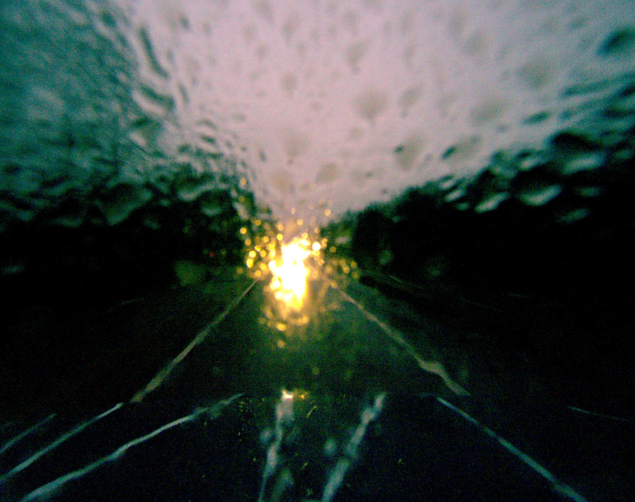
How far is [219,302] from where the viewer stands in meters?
9.13

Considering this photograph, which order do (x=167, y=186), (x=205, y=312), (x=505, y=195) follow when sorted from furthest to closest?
(x=505, y=195) → (x=167, y=186) → (x=205, y=312)

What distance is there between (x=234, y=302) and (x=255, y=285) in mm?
3999

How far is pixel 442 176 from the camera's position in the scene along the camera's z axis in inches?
1448

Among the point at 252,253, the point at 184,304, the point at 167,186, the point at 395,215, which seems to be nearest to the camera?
the point at 184,304

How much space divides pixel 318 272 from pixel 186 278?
941cm

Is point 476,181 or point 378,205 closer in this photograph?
point 476,181

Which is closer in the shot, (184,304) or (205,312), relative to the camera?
(205,312)

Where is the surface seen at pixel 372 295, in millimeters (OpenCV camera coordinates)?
(1847, 1564, 10100)

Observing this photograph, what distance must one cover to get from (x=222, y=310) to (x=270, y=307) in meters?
1.39

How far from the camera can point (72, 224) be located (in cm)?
1265

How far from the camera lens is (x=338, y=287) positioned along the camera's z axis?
11.6 metres

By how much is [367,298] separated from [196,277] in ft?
44.3

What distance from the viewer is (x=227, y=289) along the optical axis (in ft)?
40.4

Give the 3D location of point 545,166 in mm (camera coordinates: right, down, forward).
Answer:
(16180, -6064, 22146)

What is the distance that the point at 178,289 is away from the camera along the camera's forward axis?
1316 centimetres

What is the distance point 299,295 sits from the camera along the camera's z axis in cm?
973

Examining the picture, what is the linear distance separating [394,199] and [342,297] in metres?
37.9

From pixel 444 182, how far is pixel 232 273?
2627 cm

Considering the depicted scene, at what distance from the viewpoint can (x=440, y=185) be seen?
118ft

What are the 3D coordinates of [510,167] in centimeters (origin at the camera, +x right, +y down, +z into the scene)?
(1526, -663, 2447)

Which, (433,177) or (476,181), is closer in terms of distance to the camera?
(476,181)

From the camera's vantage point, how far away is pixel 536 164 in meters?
24.1
